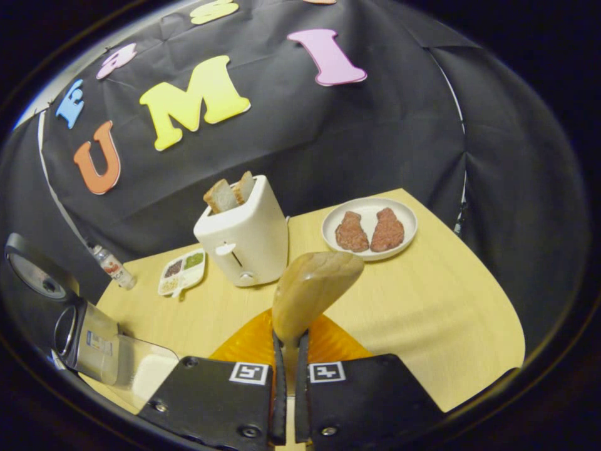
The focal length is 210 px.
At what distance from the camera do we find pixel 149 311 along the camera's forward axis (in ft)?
1.186

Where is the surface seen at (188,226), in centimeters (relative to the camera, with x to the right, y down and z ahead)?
(-40.8, 0.2, 65.7)

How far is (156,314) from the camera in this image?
35.0 cm

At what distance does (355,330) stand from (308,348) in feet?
0.639

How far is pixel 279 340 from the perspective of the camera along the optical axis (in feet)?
0.307

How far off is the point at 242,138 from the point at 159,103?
1.205 feet

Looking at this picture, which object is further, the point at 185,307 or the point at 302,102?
the point at 302,102

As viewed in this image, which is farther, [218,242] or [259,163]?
[259,163]

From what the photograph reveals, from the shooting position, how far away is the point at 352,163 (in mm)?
597

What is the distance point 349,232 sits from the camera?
40.4 cm

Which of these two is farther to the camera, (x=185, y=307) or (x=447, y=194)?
(x=447, y=194)

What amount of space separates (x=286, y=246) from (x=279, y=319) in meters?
0.329

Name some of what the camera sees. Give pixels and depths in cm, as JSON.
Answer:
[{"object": "wooden spoon", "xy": [314, 291], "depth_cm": 7.7}, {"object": "table", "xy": [446, 313], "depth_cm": 20.3}]

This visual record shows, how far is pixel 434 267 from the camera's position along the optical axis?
0.280 m

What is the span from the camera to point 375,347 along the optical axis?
20.3 cm

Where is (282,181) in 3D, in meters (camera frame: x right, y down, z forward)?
(-0.054, -0.154, 0.613)

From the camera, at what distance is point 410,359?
16.8 cm
